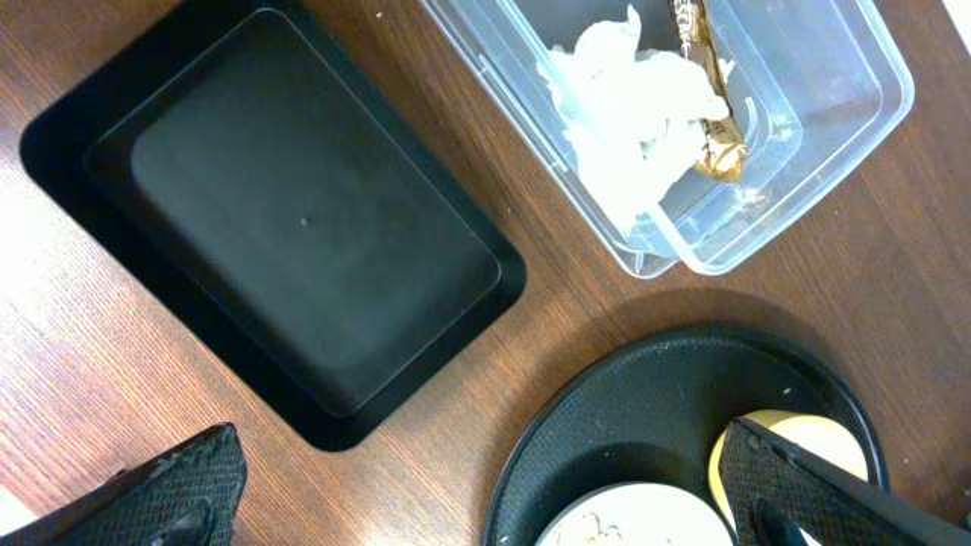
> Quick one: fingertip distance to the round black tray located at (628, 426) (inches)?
Close to 13.2in.
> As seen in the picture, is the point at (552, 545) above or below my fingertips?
The point at (552, 545) appears below the fingertips in the picture.
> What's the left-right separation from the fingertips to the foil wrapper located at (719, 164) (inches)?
About 6.9in to the right, I think.
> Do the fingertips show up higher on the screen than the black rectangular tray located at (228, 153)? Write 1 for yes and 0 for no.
0.
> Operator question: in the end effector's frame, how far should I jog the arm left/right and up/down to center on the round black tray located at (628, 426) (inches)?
The gripper should go 4.5in to the right and 8.4in down.
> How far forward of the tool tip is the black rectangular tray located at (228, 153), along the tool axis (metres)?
0.264m in the pointing direction.
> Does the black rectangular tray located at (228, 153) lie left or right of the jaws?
Left!
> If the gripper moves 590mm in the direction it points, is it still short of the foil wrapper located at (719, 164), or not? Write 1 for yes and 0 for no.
0
